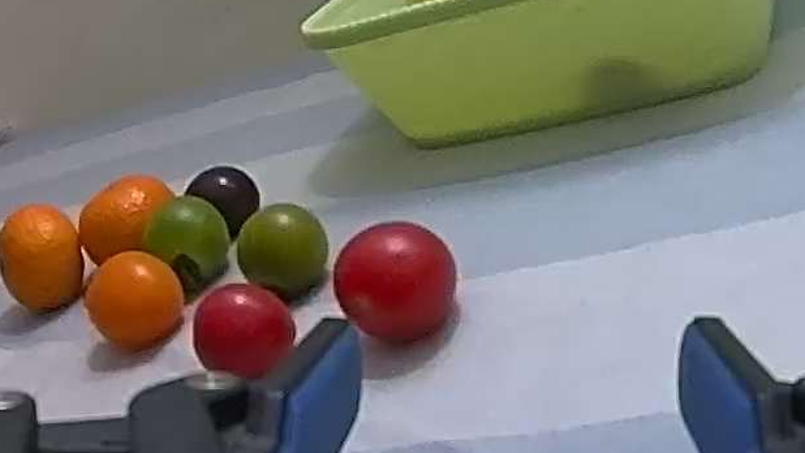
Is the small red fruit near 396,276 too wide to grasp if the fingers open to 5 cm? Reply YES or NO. NO
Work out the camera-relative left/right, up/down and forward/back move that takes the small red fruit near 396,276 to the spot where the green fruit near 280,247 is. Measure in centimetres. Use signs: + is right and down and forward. -3.8, -0.1, +4.1
